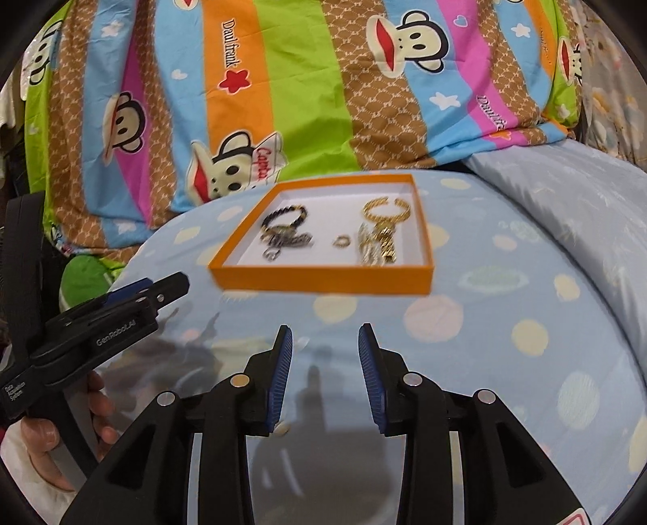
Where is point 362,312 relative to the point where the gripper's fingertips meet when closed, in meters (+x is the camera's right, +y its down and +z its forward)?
(0.028, -0.005, 0.065)

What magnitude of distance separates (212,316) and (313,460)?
0.160 meters

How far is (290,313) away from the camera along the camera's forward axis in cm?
20.6

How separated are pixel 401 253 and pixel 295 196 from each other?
0.691 ft

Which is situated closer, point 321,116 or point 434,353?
point 434,353

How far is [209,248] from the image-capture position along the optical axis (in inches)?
12.52

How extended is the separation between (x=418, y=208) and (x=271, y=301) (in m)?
0.187

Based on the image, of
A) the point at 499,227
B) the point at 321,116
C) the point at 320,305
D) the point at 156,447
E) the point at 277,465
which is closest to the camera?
the point at 156,447

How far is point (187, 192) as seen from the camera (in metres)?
0.443

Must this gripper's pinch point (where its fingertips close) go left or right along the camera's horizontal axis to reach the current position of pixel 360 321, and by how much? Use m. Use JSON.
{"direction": "right", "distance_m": 0.026}

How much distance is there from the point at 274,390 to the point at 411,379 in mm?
47

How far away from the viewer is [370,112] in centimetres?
41.0

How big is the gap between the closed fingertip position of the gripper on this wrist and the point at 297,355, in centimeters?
5.5

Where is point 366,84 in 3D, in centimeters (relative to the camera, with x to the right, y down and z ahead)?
(8.3, -38.1, 40.0)

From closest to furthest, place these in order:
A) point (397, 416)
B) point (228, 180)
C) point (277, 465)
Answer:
1. point (397, 416)
2. point (277, 465)
3. point (228, 180)

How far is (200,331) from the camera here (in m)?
0.208

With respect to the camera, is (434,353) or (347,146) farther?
(347,146)

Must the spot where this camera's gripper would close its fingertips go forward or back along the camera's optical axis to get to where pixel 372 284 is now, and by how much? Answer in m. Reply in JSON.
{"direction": "forward", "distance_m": 0.069}

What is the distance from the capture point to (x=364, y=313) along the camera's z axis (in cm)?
19.2

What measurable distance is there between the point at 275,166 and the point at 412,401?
1.559 ft

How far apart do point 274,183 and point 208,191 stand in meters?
0.142

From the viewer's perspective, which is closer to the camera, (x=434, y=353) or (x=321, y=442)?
(x=321, y=442)

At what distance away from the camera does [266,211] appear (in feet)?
1.115

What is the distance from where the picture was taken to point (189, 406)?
0.068 m

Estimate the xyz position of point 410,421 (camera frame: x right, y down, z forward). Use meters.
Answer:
(0.026, 0.045, 0.062)

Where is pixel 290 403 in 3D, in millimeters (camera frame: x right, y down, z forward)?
(-23, 86, 147)

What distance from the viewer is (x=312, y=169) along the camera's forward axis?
42.6cm
